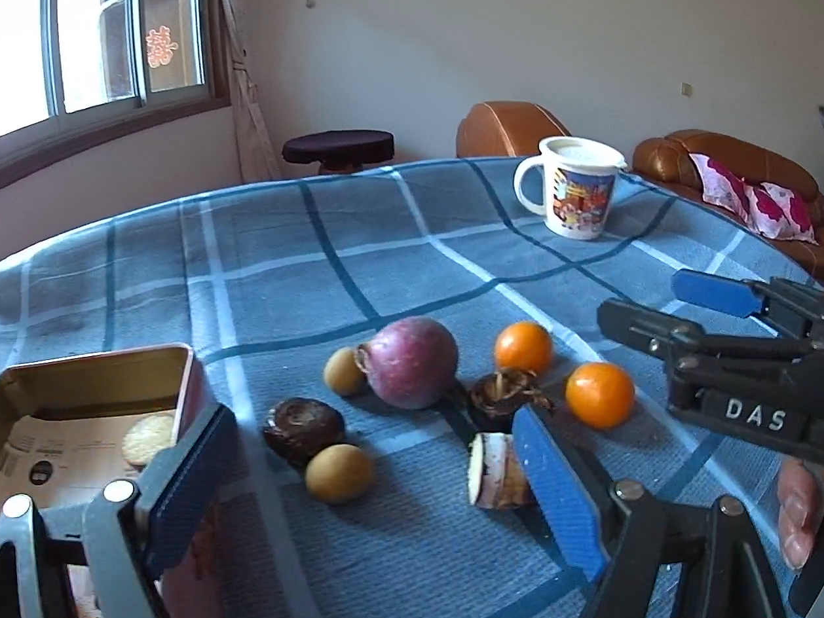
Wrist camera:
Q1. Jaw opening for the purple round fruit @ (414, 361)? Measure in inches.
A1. 1.9 in

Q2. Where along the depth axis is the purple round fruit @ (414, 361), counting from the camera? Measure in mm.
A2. 188 mm

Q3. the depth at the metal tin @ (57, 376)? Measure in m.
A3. 0.183 m

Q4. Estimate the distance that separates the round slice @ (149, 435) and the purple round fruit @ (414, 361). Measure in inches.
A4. 5.2 in

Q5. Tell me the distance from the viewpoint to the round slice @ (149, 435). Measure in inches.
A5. 6.2 in

